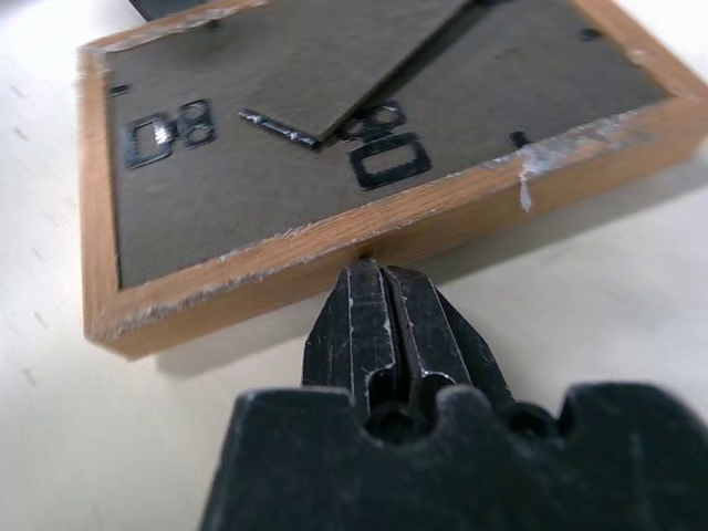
Prompt: How much further from the camera does pixel (508,40) appear to be than pixel (92,477)? Use cm. Number only.
Response: 2.6

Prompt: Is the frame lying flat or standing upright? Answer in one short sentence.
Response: The frame is lying flat.

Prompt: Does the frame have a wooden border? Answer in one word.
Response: Yes

Prompt: ok so the grey-brown card strip @ (331,62) and pixel (116,289), which one is further away from the camera in this shot
Response: grey-brown card strip @ (331,62)

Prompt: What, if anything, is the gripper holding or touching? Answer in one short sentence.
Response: The gripper doesn't appear to be holding anything, but its tips are at or very near the side of the wooden frame.

